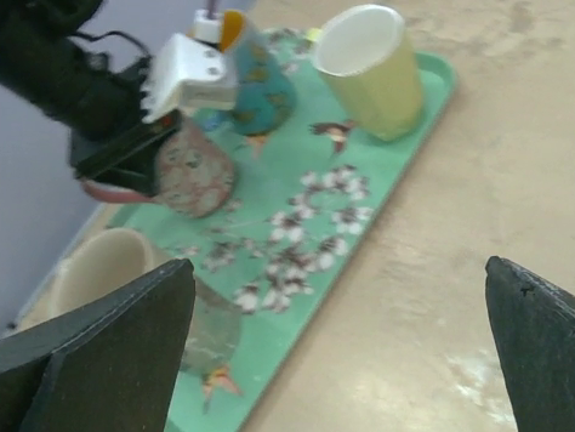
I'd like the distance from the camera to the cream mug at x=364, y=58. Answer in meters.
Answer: Approx. 0.468 meters.
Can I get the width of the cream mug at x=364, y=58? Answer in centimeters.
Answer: Approx. 7.7 centimeters.
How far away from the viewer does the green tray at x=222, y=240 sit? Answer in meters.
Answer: Approx. 0.552 meters.
